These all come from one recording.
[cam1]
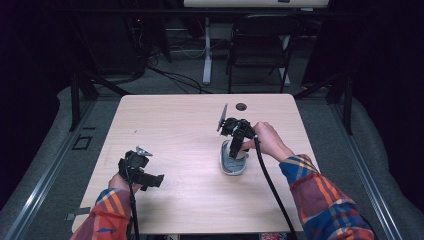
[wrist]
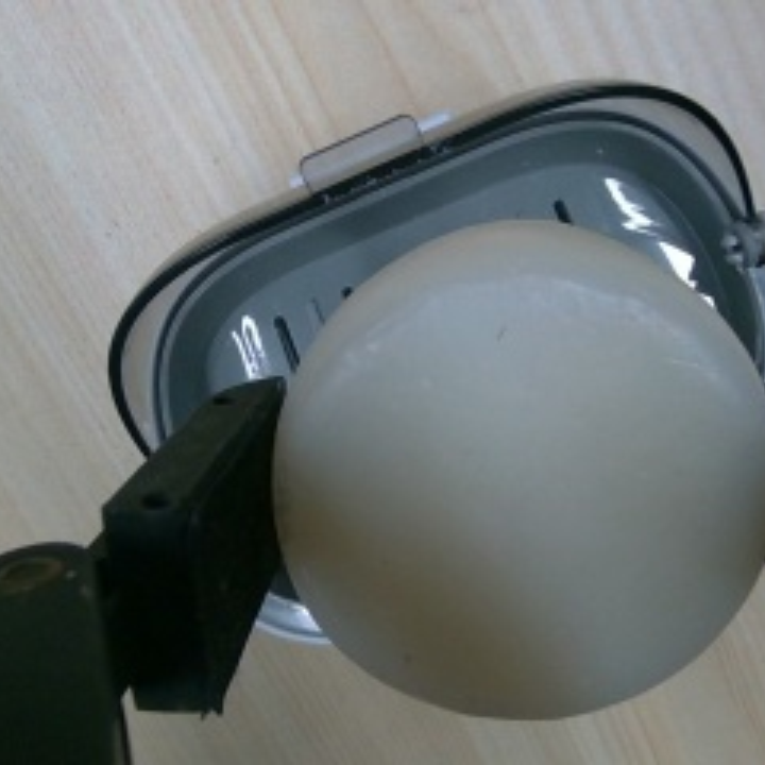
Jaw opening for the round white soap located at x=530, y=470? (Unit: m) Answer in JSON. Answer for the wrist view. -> {"answer_m": 0.061}
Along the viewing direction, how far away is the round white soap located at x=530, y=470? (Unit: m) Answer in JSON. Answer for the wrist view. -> {"answer_m": 0.079}
